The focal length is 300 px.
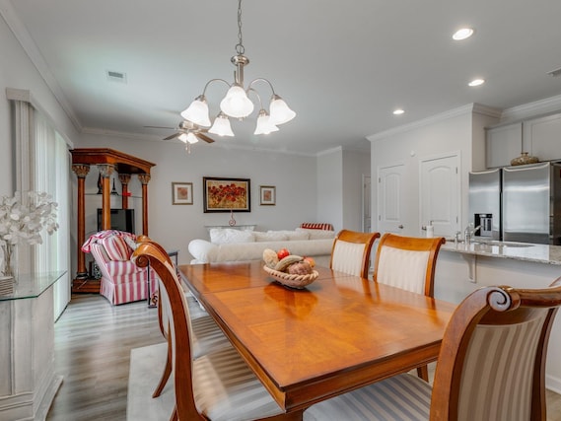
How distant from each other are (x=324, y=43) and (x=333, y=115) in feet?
6.51

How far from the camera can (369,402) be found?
1107 mm

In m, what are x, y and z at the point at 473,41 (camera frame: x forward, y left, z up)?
(2.52, -1.64, 1.43)

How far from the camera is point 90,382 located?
2178 millimetres

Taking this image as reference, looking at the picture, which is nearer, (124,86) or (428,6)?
(428,6)

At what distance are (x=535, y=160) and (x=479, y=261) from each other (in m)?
2.27

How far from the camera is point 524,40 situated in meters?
2.49

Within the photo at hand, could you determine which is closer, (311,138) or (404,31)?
(404,31)

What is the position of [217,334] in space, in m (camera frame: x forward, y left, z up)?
(1.75, 0.36, -0.71)

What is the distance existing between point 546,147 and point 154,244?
4.50 m

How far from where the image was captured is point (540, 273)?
1928mm

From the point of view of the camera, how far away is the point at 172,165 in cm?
610

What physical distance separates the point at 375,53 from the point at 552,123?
101 inches

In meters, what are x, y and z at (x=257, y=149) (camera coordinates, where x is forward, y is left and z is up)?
(6.82, 0.50, 1.37)

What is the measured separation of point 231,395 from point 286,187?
618 centimetres

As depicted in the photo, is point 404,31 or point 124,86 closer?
point 404,31

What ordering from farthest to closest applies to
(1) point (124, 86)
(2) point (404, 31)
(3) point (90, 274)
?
(3) point (90, 274), (1) point (124, 86), (2) point (404, 31)

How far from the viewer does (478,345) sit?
647 mm

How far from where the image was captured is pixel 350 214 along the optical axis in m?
6.66

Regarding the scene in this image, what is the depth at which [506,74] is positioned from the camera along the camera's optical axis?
310cm

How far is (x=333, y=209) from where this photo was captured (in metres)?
6.90

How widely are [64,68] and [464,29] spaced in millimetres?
3681

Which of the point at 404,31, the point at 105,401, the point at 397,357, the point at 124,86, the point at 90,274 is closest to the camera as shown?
the point at 397,357
